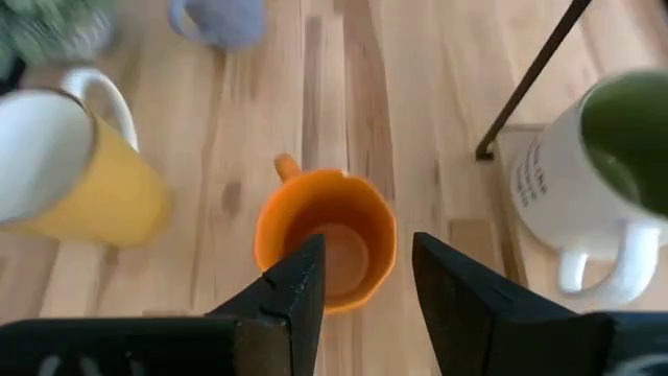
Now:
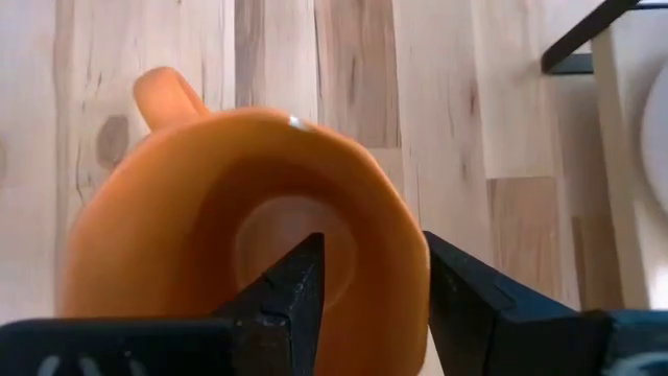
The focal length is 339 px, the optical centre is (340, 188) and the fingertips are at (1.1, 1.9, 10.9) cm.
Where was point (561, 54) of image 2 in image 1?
[482, 149]
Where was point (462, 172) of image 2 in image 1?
[432, 216]
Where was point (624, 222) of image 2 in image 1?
[516, 244]
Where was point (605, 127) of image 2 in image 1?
[501, 189]
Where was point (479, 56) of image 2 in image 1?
[439, 150]
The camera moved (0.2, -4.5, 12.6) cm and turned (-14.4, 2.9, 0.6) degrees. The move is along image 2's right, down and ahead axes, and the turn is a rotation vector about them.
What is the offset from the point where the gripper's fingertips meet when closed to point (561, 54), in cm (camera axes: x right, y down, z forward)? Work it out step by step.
Same point in image 1: (482, 149)
Lens distortion: small
Without the rotation = (482, 149) rotated by (14.4, -2.9, -0.6) degrees = (470, 58)
Shift in x = 470 - 561 = -91 px
Pixels from centre = 470 - 340 = 130 px
Depth = (focal length * move right - pixels from centre * move ahead) / shift = (339 * 0.2 - 130 * 12.6) / (-91) = (67.8 - 1638) / (-91) = -1570.2 / (-91) = 17.3 cm
Right of the camera = (x - centre x) * depth / focal length = (561 - 340) * 17.3 / 339 = 11.3 cm
Down from the camera = (y - centre y) * depth / focal length = (54 - 188) * 17.3 / 339 = -6.8 cm
Offset = (right, down, depth) - fingertips = (11.3, -6.8, 17.3) - (1.1, 1.9, 10.9) = (10.2, -8.7, 6.4) cm
Would the fingertips close on that exact spot? no
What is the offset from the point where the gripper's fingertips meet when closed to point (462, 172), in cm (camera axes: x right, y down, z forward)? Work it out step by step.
Same point in image 1: (432, 216)
Lens distortion: small
Without the rotation = (432, 216) rotated by (14.4, -2.9, -0.6) degrees = (414, 129)
Shift in x = 414 - 462 = -48 px
Pixels from centre = 414 - 340 = 74 px
Depth = (focal length * move right - pixels from centre * move ahead) / shift = (339 * 0.2 - 74 * 12.6) / (-48) = (67.8 - 932.4) / (-48) = -864.6 / (-48) = 18.0 cm
Right of the camera = (x - centre x) * depth / focal length = (462 - 340) * 18.0 / 339 = 6.5 cm
Down from the camera = (y - centre y) * depth / focal length = (172 - 188) * 18.0 / 339 = -0.8 cm
Offset = (right, down, depth) - fingertips = (6.5, -0.8, 18.0) - (1.1, 1.9, 10.9) = (5.4, -2.7, 7.1) cm
Would the fingertips close on that exact spot? no
